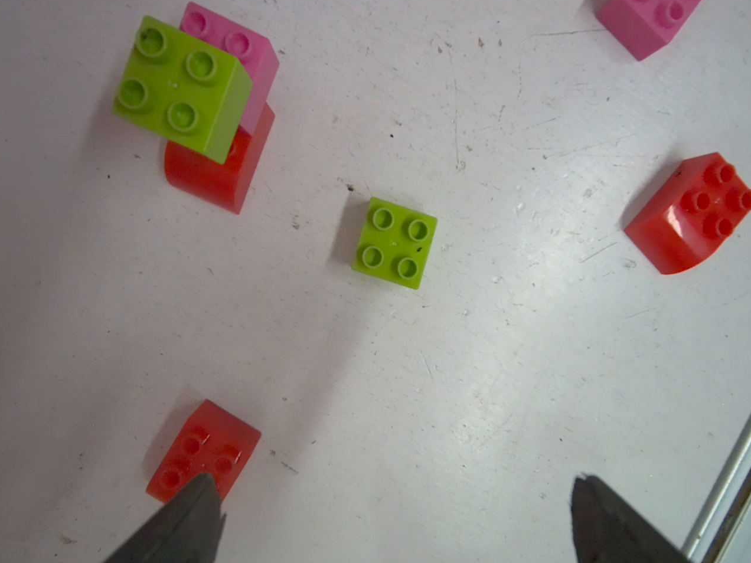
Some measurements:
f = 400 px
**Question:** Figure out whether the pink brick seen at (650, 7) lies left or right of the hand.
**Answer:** Right

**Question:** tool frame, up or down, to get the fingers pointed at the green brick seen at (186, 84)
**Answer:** Up

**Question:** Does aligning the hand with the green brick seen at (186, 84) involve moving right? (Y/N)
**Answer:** N

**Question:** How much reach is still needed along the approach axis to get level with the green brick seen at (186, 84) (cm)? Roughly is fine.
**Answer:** 8 cm

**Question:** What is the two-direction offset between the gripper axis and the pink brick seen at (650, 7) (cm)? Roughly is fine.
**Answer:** Right 12 cm; up 11 cm

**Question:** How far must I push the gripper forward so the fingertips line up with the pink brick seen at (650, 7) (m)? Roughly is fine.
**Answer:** 0.15 m

